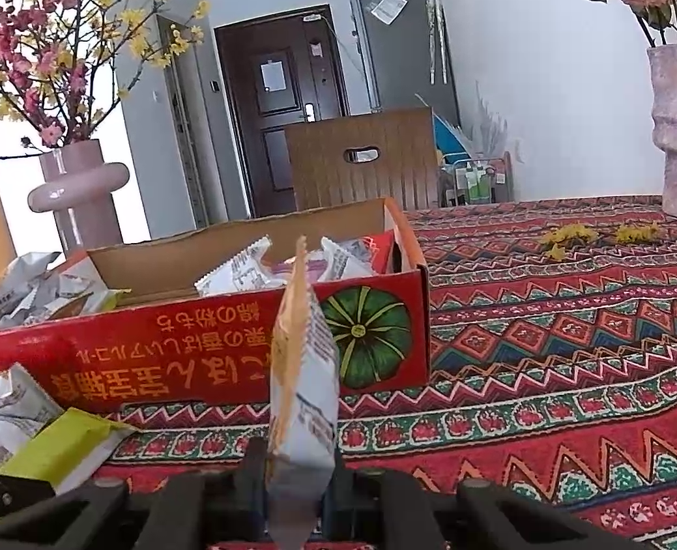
In this picture, how far from the camera is the green packet at (63, 444)?
About 20 cm

what is distance of the wooden chair at (362, 157) to the camera
About 123 cm

I need to know which is nearer the camera, the spot at (509, 523) or the orange-and-white snack packet at (303, 380).
The spot at (509, 523)

In this image, is the red cardboard box at (191, 366) over 10 cm away from the camera? Write 1 for yes and 0 for no.
1

I need to know which of the spot at (270, 105) and the spot at (444, 135) is farther from the camera.
The spot at (270, 105)

